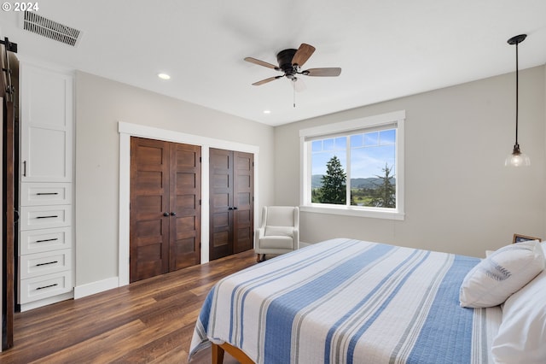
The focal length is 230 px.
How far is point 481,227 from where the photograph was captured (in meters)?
2.86

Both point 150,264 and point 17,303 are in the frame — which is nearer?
point 17,303

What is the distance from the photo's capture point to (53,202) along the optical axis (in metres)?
2.52

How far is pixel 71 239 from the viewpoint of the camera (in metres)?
2.64

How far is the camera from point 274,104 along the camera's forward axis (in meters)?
3.79

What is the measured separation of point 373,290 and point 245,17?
2213 mm

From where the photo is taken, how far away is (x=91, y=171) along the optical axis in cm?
278

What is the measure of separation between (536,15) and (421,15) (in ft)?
2.93

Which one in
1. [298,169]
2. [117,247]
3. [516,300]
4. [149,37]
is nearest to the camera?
[516,300]

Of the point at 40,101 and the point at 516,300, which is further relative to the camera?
the point at 40,101

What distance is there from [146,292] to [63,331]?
2.66 feet

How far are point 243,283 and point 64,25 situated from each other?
258 centimetres

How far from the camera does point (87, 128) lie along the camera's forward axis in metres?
2.74

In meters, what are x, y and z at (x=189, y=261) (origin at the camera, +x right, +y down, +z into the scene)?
(-1.35, 1.28, 3.69)

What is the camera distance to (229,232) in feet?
14.1

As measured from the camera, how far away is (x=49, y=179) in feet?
8.19

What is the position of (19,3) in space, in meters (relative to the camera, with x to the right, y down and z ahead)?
(-1.89, -1.32, 1.69)

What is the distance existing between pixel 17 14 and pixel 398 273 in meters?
3.59

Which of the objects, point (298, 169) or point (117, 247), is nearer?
point (117, 247)

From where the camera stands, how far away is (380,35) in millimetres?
2025

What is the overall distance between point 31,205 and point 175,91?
83.6 inches

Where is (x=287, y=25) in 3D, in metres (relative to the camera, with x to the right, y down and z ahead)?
(0.12, -1.31, 1.89)

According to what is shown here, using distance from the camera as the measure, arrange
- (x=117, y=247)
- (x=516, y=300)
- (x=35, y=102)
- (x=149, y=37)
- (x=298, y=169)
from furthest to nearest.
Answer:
(x=298, y=169)
(x=117, y=247)
(x=35, y=102)
(x=149, y=37)
(x=516, y=300)
